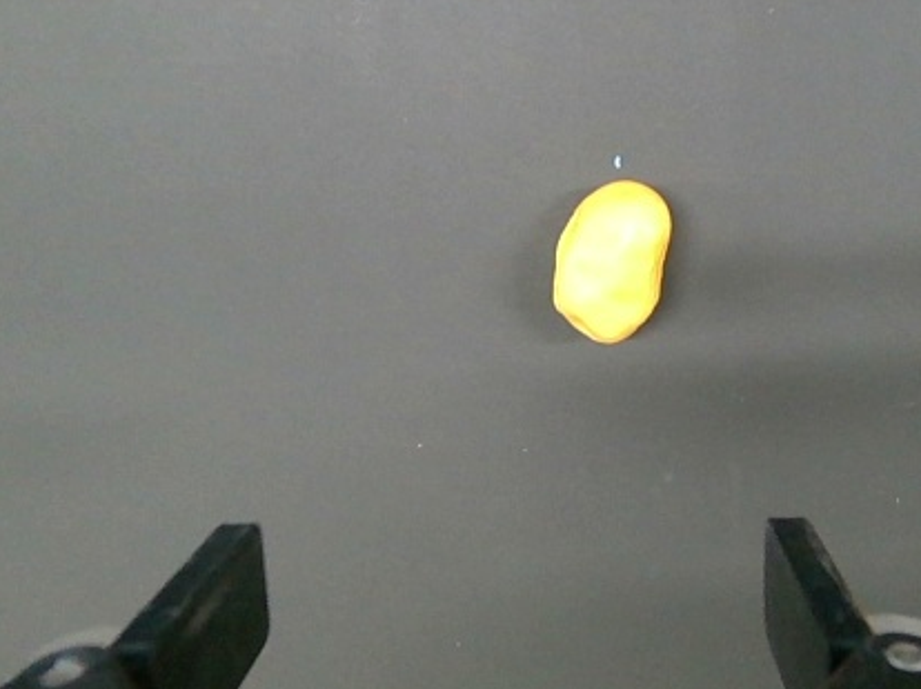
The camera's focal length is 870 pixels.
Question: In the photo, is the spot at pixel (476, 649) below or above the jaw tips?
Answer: Below.

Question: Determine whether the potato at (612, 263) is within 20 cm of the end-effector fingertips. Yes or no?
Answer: No.

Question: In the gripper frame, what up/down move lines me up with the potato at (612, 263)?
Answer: Up: 2.8 cm.

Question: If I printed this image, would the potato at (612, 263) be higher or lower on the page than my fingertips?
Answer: Higher.

